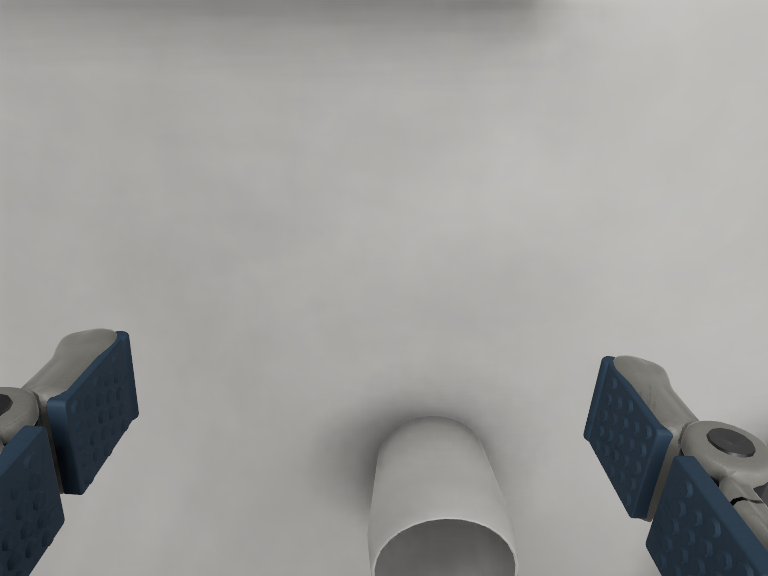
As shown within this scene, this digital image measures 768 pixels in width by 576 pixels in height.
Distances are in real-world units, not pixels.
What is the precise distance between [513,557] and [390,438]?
8.5cm

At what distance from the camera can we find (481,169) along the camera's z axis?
0.873ft

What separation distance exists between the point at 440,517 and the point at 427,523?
0.278 feet

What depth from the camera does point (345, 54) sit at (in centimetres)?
24.6

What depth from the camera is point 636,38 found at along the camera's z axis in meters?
0.245

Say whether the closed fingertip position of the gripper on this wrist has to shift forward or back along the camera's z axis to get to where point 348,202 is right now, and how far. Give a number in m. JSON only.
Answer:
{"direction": "forward", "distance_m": 0.133}

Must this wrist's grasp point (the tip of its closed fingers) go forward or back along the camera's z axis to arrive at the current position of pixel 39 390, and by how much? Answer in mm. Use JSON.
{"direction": "back", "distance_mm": 31}

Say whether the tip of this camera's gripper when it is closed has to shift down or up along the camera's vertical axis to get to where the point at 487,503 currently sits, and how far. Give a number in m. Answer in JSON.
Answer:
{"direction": "down", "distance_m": 0.074}

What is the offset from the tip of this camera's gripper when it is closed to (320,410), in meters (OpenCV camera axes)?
(-0.030, 0.044, 0.179)

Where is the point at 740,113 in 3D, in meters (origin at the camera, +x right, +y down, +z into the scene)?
(0.156, -0.076, 0.257)

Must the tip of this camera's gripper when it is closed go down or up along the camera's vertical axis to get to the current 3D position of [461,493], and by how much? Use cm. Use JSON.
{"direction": "down", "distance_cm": 6.9}

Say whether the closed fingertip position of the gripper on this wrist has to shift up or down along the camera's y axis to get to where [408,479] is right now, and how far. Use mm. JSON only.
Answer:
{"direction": "down", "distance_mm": 67}

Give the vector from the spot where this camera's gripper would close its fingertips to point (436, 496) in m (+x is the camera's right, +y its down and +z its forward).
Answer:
(0.027, 0.070, 0.121)

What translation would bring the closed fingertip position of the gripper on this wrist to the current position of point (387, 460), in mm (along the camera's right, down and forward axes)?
(6, 66, 162)

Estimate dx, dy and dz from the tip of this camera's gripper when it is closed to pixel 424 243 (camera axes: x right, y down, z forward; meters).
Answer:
(0.023, -0.043, 0.142)

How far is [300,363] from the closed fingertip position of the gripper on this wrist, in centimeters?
17.3

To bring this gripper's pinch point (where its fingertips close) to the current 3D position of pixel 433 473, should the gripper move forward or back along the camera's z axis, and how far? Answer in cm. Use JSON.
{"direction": "forward", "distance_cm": 13.4}

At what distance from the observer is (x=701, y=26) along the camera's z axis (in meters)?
0.243

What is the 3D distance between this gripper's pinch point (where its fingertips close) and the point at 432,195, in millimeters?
150

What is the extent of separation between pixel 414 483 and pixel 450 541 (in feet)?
0.230
